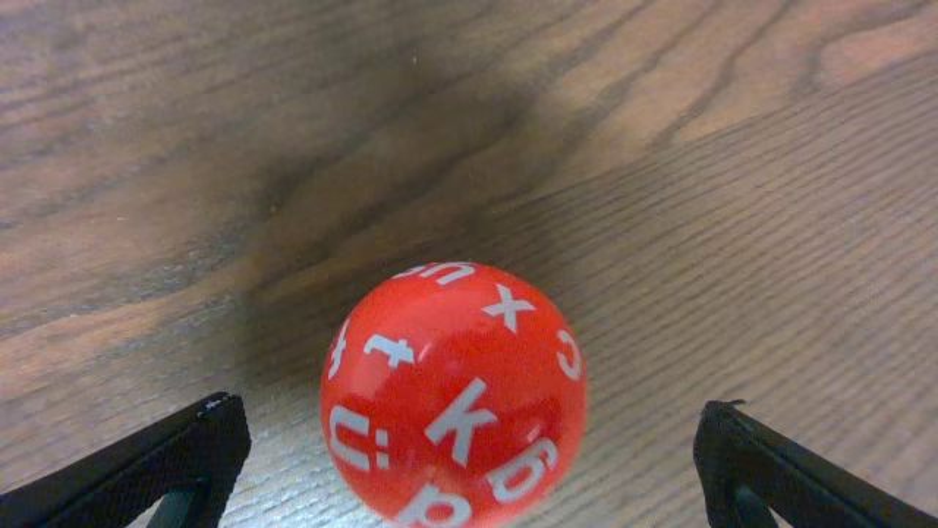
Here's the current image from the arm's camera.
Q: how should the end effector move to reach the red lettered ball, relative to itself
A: 0.1 inches left / 0.4 inches up / 0.1 inches back
